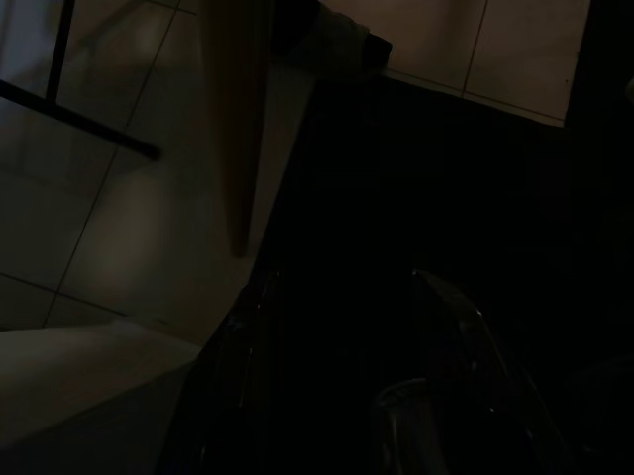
From the lens, point (164,179) is about 77.1 cm away.
The camera sees point (137,81) at a depth of 80.8 cm.
The straight-line distance between point (498,17) and point (164,179) is 77.6 cm.
